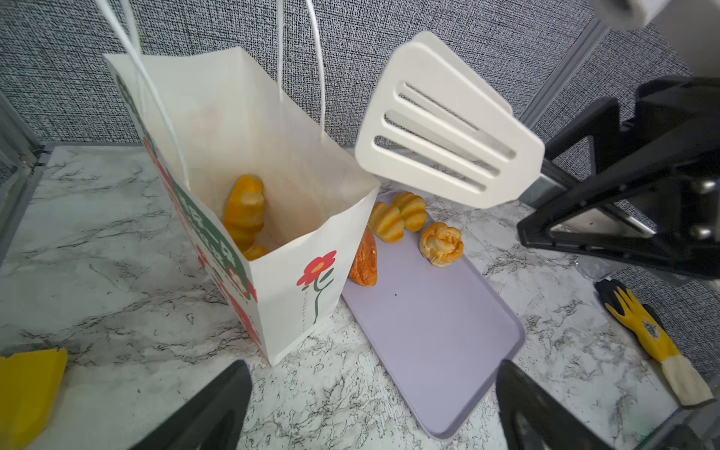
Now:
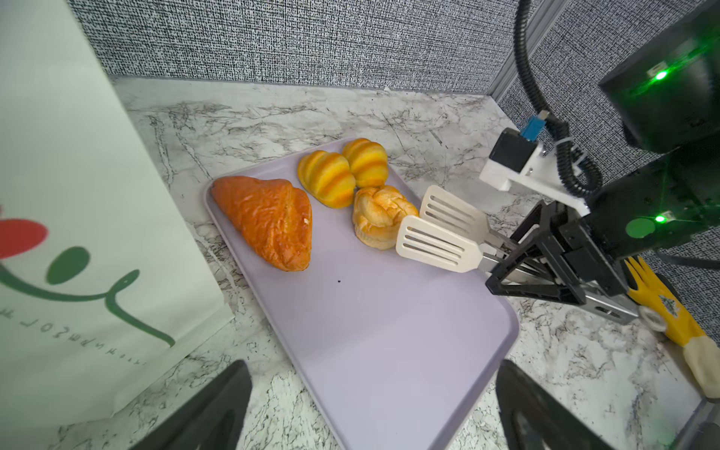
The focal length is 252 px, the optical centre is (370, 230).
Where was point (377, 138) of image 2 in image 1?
[416, 191]
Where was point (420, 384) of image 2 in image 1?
[454, 369]
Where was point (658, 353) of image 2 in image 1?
[642, 368]
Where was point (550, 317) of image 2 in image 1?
[551, 332]
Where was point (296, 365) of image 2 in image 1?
[374, 347]
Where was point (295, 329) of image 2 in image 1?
[370, 325]
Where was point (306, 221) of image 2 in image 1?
[374, 251]
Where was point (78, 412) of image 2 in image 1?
[266, 358]
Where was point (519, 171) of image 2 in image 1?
moved
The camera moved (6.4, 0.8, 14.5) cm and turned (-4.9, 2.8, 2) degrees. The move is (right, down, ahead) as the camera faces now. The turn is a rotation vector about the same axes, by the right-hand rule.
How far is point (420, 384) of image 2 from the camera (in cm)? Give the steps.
In image 1: (454, 369)
Lens distortion: small, but non-square pixels can throw off triangulation
Depth by eye ≈ 27.4 cm
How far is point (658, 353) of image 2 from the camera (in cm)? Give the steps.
In image 1: (642, 368)
Lens distortion: small, but non-square pixels can throw off triangulation
Depth by eye ≈ 39.9 cm
